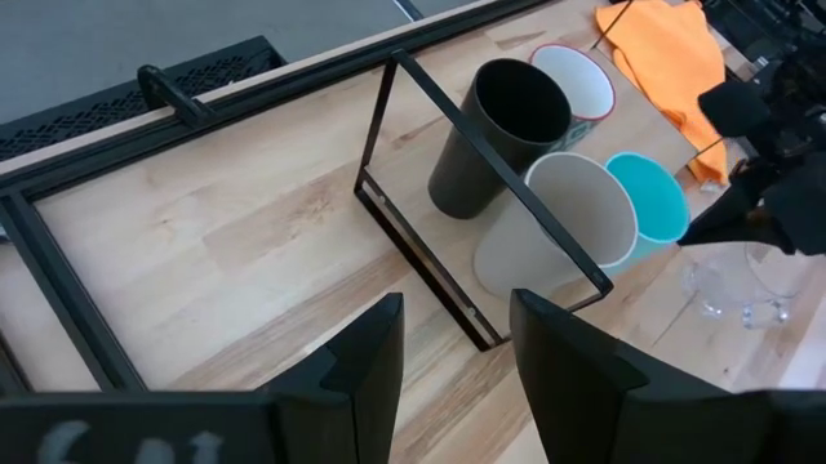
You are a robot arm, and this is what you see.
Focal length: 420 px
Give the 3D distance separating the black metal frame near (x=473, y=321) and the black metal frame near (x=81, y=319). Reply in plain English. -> The segment joining the black metal frame near (x=473, y=321) and the black metal frame near (x=81, y=319) has a length of 30.5 centimeters.
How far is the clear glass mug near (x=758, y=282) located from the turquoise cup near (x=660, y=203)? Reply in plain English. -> The Euclidean distance from the clear glass mug near (x=758, y=282) to the turquoise cup near (x=660, y=203) measures 30.9 centimeters.
